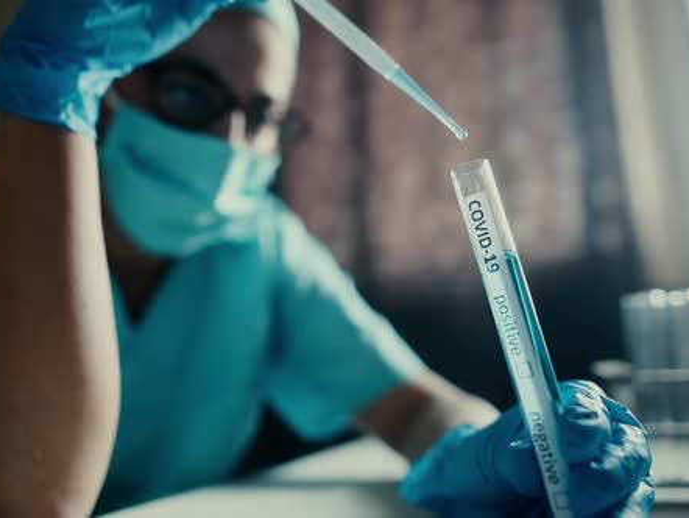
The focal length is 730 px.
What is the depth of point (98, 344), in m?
0.409
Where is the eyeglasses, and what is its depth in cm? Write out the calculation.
Pixel: (211, 100)
Endpoints: (141, 70), (307, 131)
Apparent size = √((307 − 141)² + (131 − 70)²) = 177 px
Physical size ≈ 14.2 cm
Distance from the camera = focal length × physical size ÷ apparent size = 730 × 14.2 ÷ 177 = 58.6 cm
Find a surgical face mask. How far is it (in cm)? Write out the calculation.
Pixel: (180, 184)
Endpoints: (100, 156), (256, 211)
Apparent size = √((256 − 100)² + (211 − 156)²) = 165 px
Physical size ≈ 13.4 cm
Distance from the camera = focal length × physical size ÷ apparent size = 730 × 13.4 ÷ 165 = 59.3 cm
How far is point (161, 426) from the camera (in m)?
0.632
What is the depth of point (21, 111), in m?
0.395
